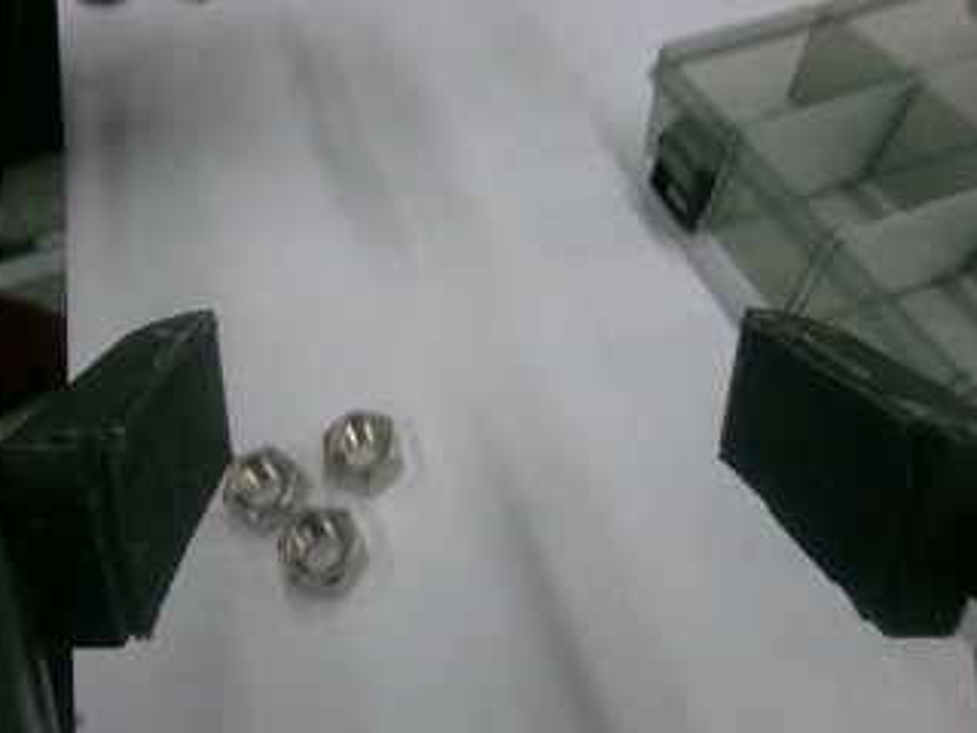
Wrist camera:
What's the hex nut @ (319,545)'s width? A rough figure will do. 2cm
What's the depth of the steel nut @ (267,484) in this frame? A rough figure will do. 20cm
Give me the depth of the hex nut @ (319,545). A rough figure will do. 18cm
